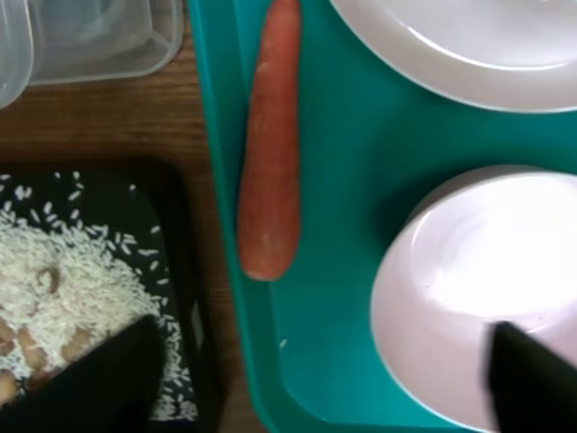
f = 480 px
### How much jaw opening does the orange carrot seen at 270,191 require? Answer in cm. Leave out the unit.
2.2

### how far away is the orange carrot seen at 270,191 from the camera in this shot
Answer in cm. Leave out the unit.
20.6

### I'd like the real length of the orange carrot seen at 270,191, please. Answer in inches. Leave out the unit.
4.7

